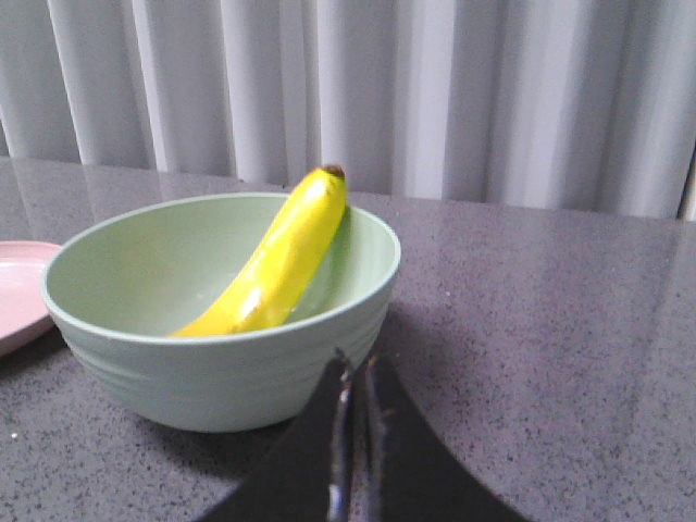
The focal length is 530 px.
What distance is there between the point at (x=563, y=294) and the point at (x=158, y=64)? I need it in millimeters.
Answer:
About 611 millimetres
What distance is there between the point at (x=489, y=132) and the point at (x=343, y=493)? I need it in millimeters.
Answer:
About 648 millimetres
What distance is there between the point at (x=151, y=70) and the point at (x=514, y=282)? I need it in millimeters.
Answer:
About 576 millimetres
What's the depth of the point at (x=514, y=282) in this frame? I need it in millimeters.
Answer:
About 473 millimetres
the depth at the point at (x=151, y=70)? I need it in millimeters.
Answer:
About 747 millimetres
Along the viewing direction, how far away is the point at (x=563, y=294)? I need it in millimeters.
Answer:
About 454 millimetres
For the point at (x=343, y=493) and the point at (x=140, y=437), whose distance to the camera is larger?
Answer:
The point at (x=140, y=437)
